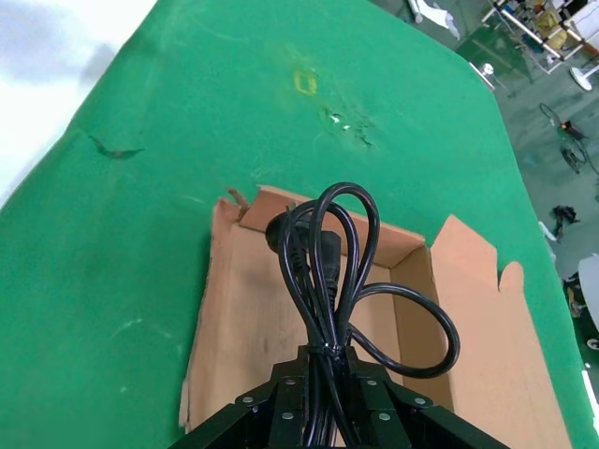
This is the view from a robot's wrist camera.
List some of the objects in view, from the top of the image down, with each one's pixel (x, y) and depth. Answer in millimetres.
white sheet: [52, 52]; 318 mm
black cable on floor: [554, 119]; 3401 mm
open cardboard box: [249, 323]; 291 mm

